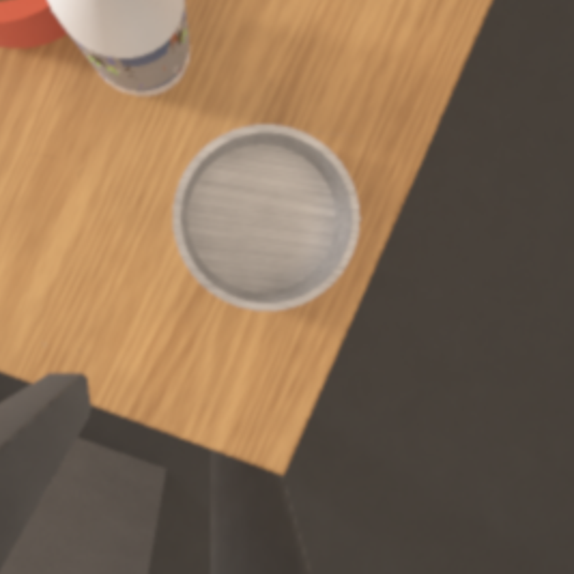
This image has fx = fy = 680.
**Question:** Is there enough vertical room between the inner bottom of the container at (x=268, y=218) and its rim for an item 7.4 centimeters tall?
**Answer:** no

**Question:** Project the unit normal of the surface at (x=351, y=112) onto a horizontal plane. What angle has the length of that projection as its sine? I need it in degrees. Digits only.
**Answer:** 0

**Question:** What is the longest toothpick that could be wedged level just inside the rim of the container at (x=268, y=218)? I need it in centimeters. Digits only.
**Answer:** 8.9

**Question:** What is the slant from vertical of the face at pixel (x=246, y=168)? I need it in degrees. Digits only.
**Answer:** 90

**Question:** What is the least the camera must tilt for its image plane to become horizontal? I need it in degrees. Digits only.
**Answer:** 8

